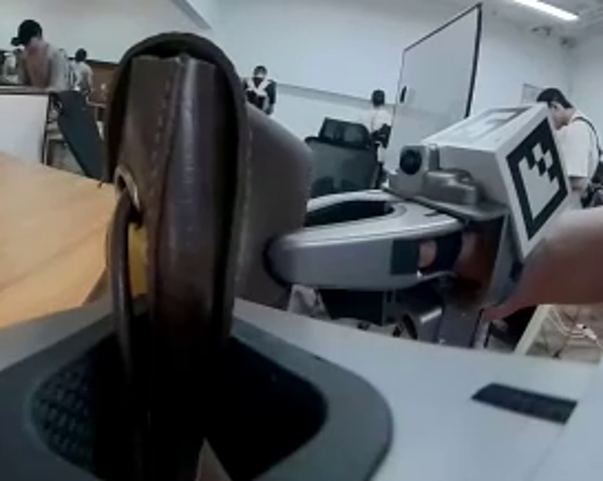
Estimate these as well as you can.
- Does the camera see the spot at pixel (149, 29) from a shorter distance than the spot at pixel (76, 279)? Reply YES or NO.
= NO.
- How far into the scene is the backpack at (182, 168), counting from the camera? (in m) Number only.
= 0.08
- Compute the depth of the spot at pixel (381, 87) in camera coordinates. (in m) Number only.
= 4.82
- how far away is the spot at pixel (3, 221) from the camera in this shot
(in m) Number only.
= 0.56
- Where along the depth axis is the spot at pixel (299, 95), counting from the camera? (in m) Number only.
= 4.74
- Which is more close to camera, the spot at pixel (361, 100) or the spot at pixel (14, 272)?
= spot at pixel (14, 272)
